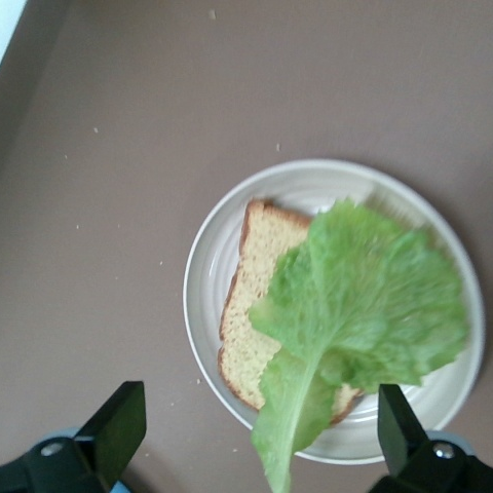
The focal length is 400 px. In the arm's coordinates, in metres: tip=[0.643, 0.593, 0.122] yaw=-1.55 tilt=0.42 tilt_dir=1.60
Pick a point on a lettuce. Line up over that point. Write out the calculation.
Lettuce: pixel (364, 310)
Where the gripper would land: (324, 336)
Offset right in the image ≈ 0.021 m
Offset up in the image ≈ 0.017 m
Image right, in the arm's axes = (cos(yaw), sin(yaw)) = (cos(-1.55), sin(-1.55)) = (0.021, -1.000)
Image up, in the arm's axes = (-sin(yaw), cos(yaw)) = (1.000, 0.021)
Move = offset right × image right + offset up × image up = 0.021 × (0.021, -1.000) + 0.017 × (1.000, 0.021) = (0.017, -0.021) m
Goal = tip + move = (0.643, 0.593) + (0.017, -0.021) = (0.660, 0.572) m
Distance to move = √(0.017² + (-0.021)²) = 0.027 m
Lined up already (within 0.02 m)? 0.027 ≥ 0.02, so no
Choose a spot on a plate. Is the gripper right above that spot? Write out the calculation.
Plate: pixel (306, 185)
Where the gripper would land: (324, 336)
Offset right in the image ≈ -0.022 m
Offset up in the image ≈ 0.088 m
Image right, in the arm's axes = (cos(yaw), sin(yaw)) = (cos(-1.55), sin(-1.55)) = (0.021, -1.000)
Image up, in the arm's axes = (-sin(yaw), cos(yaw)) = (1.000, 0.021)
Move = offset right × image right + offset up × image up = -0.022 × (0.021, -1.000) + 0.088 × (1.000, 0.021) = (0.088, 0.024) m
Goal = tip + move = (0.643, 0.593) + (0.088, 0.024) = (0.731, 0.617) m
Distance to move = √(0.088² + 0.024²) = 0.091 m
Lined up (within 0.02 m)? 0.091 ≥ 0.02, so no
